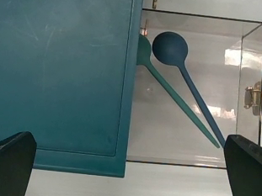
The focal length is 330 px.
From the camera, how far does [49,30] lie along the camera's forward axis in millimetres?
252

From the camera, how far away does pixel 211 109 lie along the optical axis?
47.7 cm

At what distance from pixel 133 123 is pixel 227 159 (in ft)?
1.076

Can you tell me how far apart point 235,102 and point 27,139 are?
0.388 metres

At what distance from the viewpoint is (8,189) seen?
0.121 m

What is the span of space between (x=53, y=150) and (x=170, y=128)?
256 mm

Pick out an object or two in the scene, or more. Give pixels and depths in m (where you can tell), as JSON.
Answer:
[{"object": "clear plastic drawer", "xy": [212, 19]}, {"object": "teal utensil", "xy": [180, 104], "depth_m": 0.388}, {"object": "dark blue spoon", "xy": [170, 49], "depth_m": 0.382}]

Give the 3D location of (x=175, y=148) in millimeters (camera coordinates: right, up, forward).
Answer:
(64, -73, 471)

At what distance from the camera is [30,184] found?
46.4 centimetres

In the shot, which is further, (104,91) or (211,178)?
(211,178)

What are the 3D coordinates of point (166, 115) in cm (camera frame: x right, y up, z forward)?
(5.1, -2.6, 47.5)

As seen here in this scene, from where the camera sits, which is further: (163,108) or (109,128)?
(163,108)

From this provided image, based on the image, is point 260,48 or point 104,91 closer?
point 104,91

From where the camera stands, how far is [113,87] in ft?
0.813

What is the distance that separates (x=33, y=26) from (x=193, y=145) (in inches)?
11.81

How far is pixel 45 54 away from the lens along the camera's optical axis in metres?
0.250

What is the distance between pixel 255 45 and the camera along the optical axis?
1.594ft

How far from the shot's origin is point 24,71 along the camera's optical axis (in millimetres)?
249
